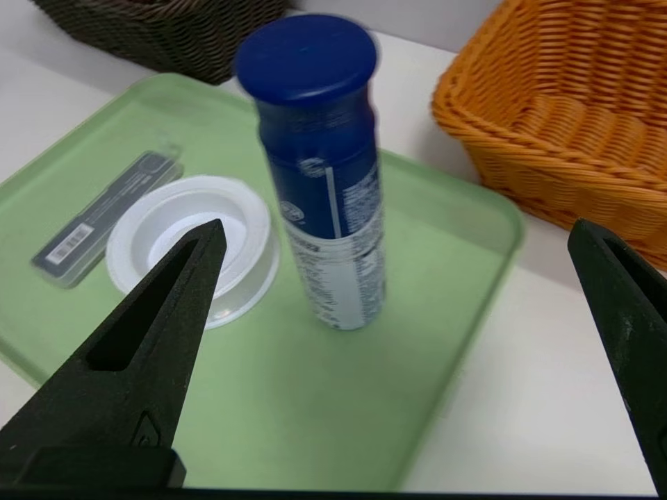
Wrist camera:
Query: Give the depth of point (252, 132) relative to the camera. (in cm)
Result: Estimated at 40.2 cm.
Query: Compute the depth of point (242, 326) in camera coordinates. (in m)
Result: That's 0.294 m.
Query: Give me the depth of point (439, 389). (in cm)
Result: 25.9 cm, roughly.
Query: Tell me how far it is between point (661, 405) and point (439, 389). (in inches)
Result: About 7.5 in apart.
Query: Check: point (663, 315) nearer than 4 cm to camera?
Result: No.
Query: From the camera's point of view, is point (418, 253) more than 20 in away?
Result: No.
